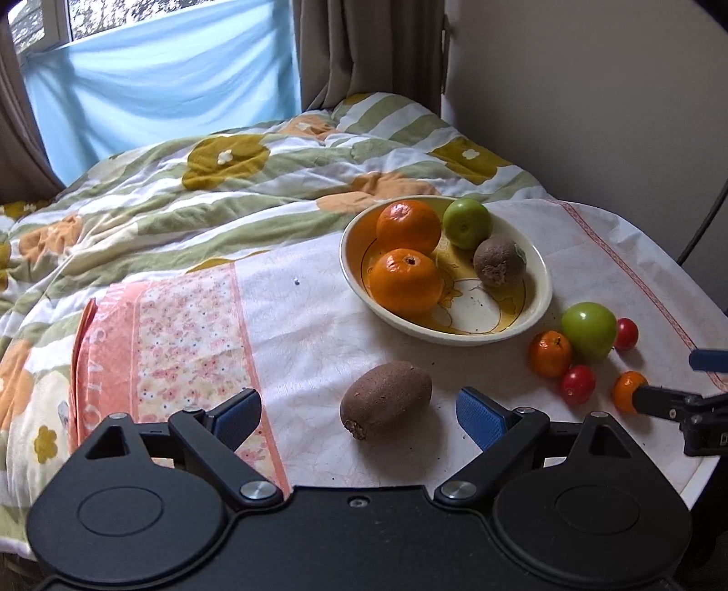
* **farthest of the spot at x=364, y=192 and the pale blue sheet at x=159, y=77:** The pale blue sheet at x=159, y=77.
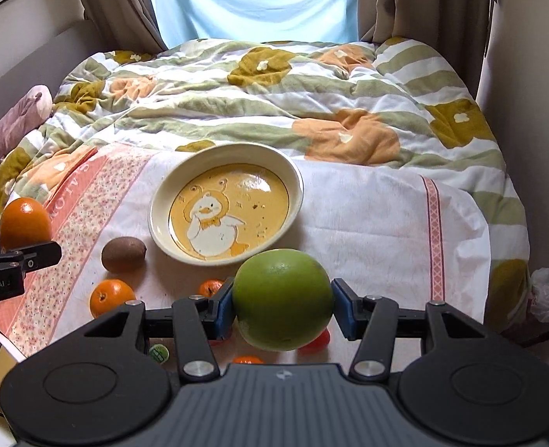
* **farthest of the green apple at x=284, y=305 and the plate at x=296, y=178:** The plate.
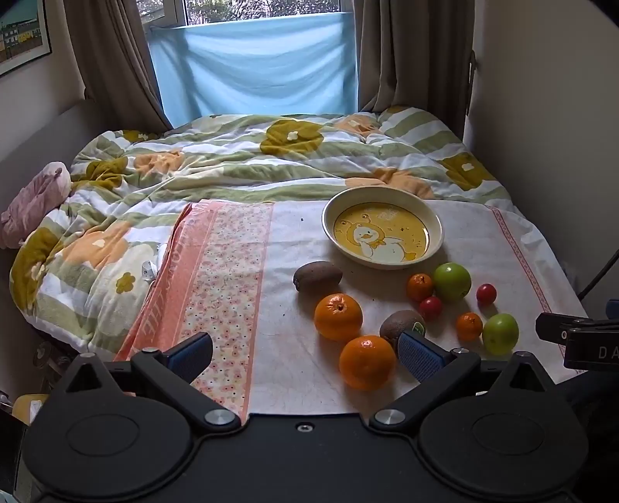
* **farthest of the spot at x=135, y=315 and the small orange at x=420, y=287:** The spot at x=135, y=315.
